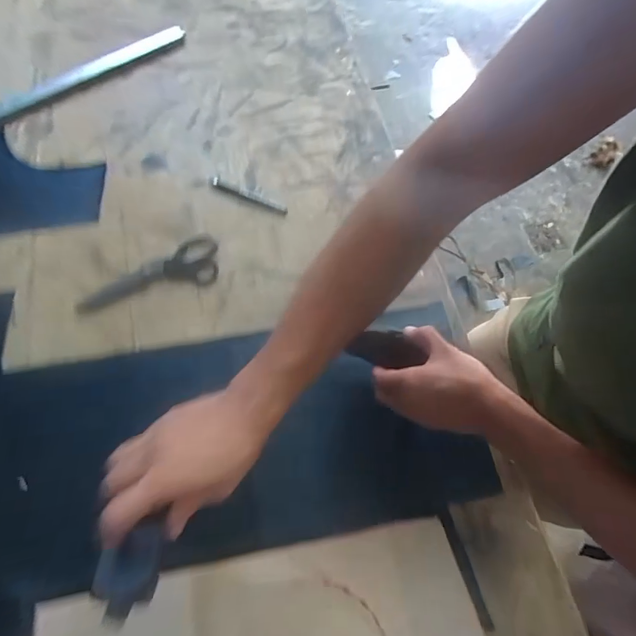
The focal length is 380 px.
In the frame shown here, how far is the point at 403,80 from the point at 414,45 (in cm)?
34.4

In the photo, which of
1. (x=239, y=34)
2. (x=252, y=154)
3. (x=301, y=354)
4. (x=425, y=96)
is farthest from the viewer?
(x=425, y=96)

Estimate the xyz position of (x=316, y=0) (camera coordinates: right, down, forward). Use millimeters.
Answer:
(-3, -630, 763)

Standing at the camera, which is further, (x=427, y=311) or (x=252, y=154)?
(x=252, y=154)

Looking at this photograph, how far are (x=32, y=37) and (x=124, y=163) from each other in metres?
0.393

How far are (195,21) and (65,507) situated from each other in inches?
33.29

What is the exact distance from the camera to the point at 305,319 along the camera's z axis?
31.7 centimetres

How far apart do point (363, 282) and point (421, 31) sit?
96.00 inches

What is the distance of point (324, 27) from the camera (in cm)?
73.0

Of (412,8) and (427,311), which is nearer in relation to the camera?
(427,311)

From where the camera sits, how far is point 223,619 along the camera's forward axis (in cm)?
40.5

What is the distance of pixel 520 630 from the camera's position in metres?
0.403

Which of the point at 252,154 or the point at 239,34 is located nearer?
the point at 252,154

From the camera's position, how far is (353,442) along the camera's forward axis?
0.482m

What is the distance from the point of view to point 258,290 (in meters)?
0.536

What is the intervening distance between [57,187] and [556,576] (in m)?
0.849

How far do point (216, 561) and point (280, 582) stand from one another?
7.4 cm

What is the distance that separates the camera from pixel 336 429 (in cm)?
48.8

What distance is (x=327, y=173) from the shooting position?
2.021 ft

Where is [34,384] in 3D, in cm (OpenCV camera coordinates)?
(-45.9, 10.7, 62.3)

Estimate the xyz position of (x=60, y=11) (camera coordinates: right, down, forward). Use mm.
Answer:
(-495, -589, 739)

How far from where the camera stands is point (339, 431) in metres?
0.487

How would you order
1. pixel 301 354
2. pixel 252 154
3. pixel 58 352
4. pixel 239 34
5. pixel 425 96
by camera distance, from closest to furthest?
pixel 301 354, pixel 58 352, pixel 252 154, pixel 239 34, pixel 425 96
